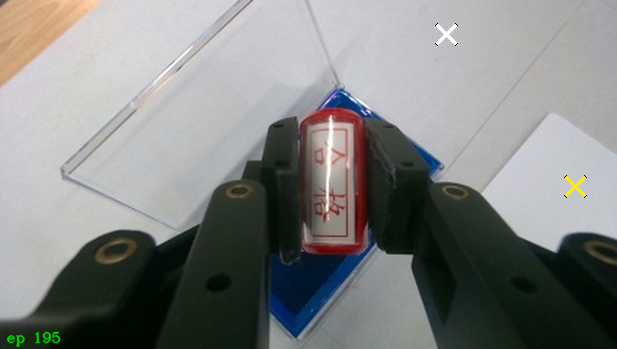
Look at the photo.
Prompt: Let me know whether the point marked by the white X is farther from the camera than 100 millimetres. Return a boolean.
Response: true

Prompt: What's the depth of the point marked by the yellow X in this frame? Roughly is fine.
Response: 194 millimetres

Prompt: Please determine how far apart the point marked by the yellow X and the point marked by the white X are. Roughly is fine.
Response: 133 millimetres

